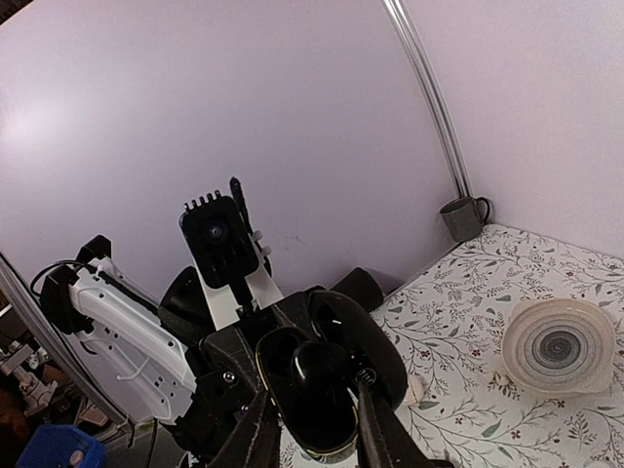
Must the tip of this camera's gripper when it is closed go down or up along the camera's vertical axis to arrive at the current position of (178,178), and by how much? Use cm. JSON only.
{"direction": "up", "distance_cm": 15.2}

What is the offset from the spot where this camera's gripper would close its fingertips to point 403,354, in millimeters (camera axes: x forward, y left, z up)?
(459, -158, -166)

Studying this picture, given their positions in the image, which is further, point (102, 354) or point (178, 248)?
point (178, 248)

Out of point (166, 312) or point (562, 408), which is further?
point (562, 408)

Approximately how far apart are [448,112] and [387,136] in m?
0.17

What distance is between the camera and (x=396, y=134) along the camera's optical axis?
2.372ft

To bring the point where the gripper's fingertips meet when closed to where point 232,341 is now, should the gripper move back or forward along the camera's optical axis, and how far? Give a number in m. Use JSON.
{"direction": "forward", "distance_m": 0.076}

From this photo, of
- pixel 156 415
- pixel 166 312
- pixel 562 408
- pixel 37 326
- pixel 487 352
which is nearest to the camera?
pixel 166 312

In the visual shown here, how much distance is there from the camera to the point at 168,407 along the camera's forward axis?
1.305 ft

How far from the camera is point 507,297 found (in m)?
0.54

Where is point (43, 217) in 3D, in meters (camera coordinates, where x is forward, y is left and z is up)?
(0.502, 0.528, 0.028)

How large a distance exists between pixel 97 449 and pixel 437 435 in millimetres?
711

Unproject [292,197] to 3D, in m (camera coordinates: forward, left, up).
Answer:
(0.672, 0.044, 0.070)

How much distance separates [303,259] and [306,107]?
0.32 meters

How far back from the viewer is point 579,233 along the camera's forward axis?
529mm

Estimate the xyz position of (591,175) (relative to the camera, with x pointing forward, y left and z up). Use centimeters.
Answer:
(44.8, -50.0, 10.3)

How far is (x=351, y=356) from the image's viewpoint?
96 mm

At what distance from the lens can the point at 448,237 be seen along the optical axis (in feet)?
2.76

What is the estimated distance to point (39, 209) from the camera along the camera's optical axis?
0.49m

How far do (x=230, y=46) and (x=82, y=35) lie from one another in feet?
0.99

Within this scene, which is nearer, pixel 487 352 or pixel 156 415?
pixel 156 415

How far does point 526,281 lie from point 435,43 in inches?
21.27

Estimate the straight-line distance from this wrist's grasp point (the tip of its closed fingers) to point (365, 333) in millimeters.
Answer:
26

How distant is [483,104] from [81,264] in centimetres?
76.0

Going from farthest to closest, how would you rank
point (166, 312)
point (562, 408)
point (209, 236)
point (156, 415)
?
point (156, 415) → point (562, 408) → point (166, 312) → point (209, 236)

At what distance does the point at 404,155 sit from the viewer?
741 millimetres

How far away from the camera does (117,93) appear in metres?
0.51
